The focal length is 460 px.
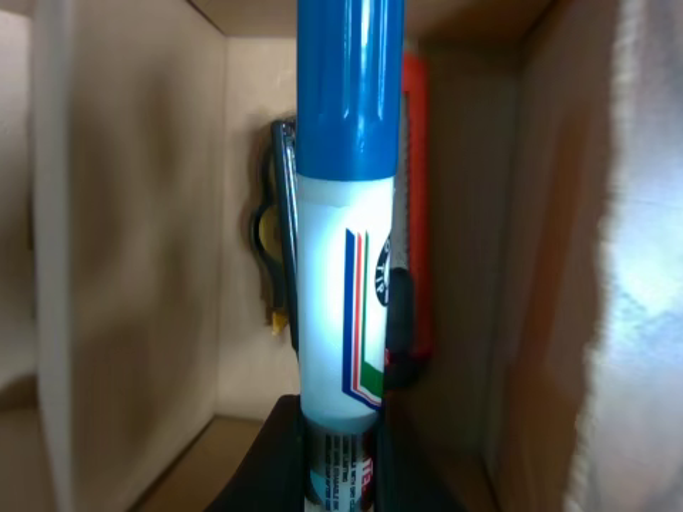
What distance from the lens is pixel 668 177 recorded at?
19.2 centimetres

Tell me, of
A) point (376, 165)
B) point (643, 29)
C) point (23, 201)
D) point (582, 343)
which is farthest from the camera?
point (23, 201)

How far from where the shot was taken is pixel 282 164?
201mm

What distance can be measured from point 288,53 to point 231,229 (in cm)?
8.5

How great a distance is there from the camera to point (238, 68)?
0.210 meters

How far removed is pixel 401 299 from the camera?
206 millimetres

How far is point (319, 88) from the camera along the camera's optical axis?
0.062 m

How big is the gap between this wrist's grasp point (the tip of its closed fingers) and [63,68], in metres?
0.113

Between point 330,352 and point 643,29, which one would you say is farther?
point 643,29

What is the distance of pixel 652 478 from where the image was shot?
20.6 centimetres

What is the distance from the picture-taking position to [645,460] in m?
0.205

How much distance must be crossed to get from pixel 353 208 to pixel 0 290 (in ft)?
0.831

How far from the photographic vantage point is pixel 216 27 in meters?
0.204

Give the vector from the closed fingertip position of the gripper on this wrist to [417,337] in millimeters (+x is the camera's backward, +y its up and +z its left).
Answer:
(-114, -3, -37)

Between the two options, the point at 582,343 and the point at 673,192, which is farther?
the point at 673,192

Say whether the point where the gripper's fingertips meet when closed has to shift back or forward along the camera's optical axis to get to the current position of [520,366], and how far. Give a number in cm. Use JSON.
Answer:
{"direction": "forward", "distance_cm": 8.5}

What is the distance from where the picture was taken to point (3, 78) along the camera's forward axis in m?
0.225

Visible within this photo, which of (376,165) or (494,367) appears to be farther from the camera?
(494,367)

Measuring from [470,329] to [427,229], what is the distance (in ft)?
0.160

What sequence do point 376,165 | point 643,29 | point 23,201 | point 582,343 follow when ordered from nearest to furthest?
point 376,165, point 582,343, point 643,29, point 23,201

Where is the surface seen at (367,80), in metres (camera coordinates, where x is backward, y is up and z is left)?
(-0.061, 0.023, -0.003)

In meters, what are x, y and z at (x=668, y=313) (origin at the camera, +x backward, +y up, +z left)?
(-0.198, -0.024, -0.139)

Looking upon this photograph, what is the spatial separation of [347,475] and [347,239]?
4.0 cm

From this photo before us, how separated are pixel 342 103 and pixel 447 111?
0.500ft

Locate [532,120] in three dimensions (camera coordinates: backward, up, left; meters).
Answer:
(-0.182, 0.053, -0.075)

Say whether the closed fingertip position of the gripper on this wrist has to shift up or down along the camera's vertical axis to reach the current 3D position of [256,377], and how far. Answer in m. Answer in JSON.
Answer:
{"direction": "down", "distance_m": 0.026}

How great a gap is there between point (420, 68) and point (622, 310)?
0.445 ft
